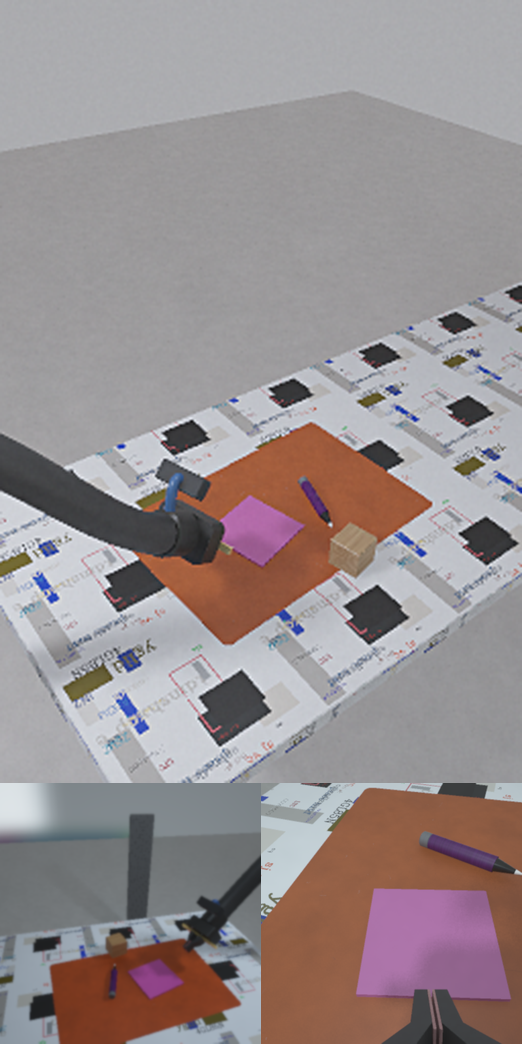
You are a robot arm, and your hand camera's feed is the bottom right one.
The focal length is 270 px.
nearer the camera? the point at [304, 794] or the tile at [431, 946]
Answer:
The tile at [431, 946] sits closer.
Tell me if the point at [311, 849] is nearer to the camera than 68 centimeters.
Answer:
yep
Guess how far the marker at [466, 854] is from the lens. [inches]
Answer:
Around 10.5 inches.
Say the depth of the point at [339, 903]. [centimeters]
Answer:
24.9 centimeters from the camera.
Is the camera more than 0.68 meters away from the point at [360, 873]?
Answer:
nope
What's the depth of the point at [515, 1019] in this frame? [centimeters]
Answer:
17.0 centimeters or so.
